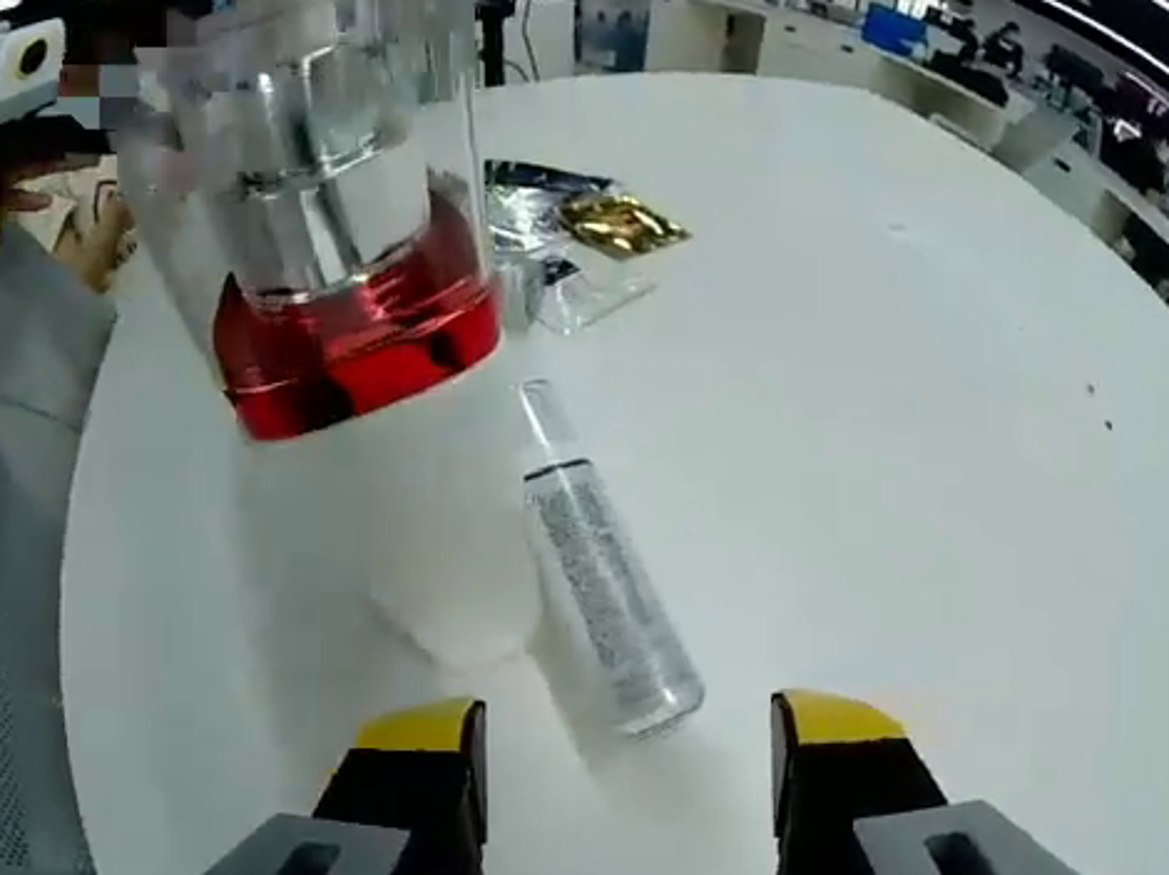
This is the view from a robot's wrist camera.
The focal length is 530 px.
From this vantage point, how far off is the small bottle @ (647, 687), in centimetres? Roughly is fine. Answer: The depth is 13 centimetres.
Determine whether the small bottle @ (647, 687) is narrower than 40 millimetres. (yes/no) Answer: Yes.
